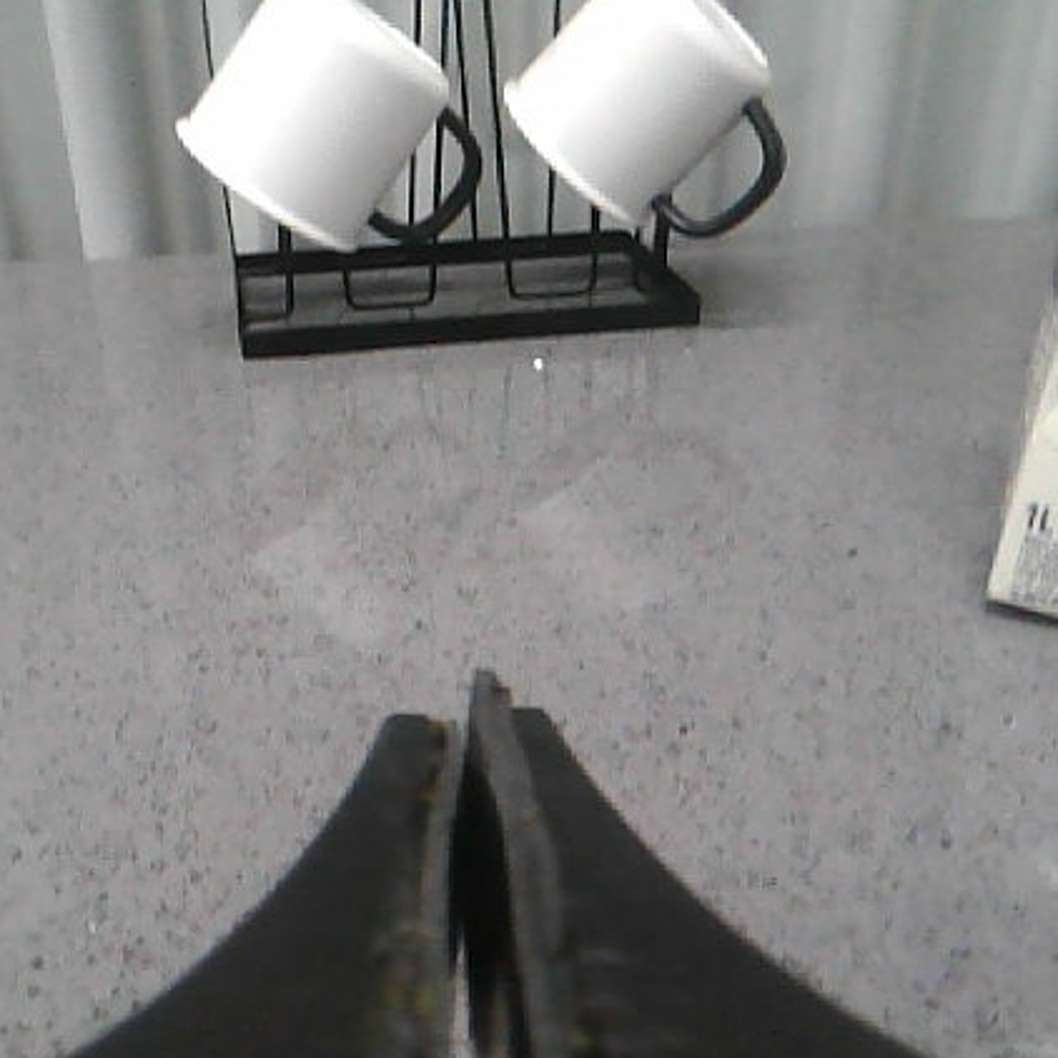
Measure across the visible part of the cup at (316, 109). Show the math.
Actual size ~ 12.1 cm
Edges: (232, 52), (463, 211)
Apparent size = sqrt((463 - 232)**2 + (211 - 52)**2) = 280 px
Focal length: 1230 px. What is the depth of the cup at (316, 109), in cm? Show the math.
Distance from the camera = focal length * actual size / apparent size = 1230 * 12.1 / 280 = 53.2 cm
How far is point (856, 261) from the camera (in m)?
0.690
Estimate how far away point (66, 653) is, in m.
0.372
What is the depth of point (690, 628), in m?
0.374
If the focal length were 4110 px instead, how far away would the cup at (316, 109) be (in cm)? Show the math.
Distance from the camera = focal length * actual size / apparent size = 4110 * 12.1 / 280 = 177.6 cm
